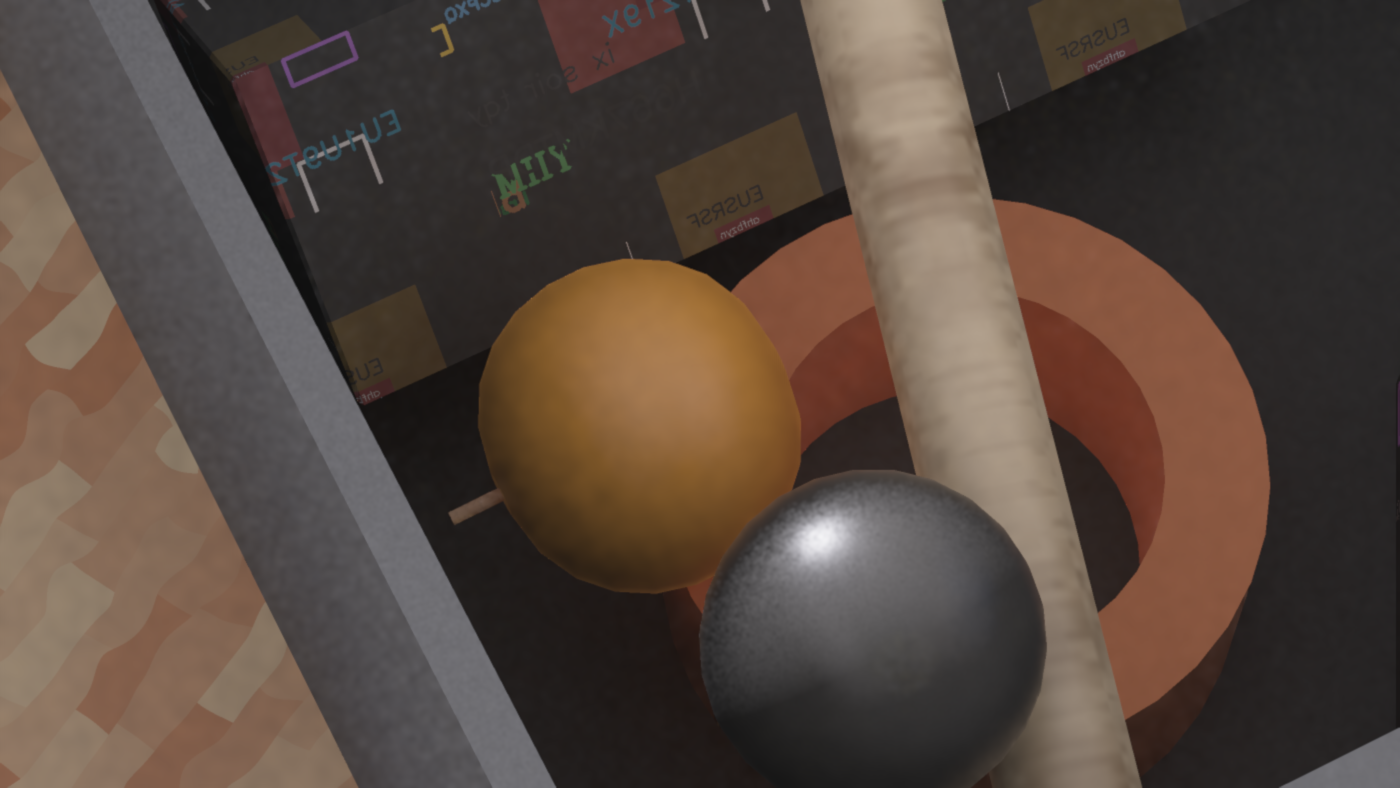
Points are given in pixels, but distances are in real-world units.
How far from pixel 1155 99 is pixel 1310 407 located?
7.6cm

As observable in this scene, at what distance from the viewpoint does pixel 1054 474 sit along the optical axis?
712mm

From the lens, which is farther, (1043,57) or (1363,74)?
(1363,74)

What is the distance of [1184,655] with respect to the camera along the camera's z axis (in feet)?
2.536

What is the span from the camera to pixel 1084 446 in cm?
84.2

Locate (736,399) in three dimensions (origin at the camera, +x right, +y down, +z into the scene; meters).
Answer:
(0.006, 0.001, 0.735)

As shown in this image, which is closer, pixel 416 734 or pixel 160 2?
pixel 416 734

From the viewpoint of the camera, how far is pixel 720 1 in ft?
2.600

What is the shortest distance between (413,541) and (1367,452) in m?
0.300

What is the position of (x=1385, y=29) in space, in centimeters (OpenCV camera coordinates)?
(14.5, -7.7, 88.2)

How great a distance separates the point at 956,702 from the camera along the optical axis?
2.157 ft

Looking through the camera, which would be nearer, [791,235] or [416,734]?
[416,734]

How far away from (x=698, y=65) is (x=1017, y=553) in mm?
159

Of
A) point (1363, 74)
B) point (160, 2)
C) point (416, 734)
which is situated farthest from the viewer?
point (1363, 74)

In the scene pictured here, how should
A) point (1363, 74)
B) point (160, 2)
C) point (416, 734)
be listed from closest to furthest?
point (416, 734)
point (160, 2)
point (1363, 74)

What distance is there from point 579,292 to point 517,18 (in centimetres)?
6.4

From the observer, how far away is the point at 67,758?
818 mm

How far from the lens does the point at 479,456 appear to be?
2.761 ft

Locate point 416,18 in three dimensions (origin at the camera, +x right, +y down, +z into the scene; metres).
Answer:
(-0.053, -0.070, 0.772)

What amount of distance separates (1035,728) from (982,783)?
8.5 cm

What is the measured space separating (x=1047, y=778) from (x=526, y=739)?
0.439ft

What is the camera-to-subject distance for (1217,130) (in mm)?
872

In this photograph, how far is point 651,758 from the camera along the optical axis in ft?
2.675
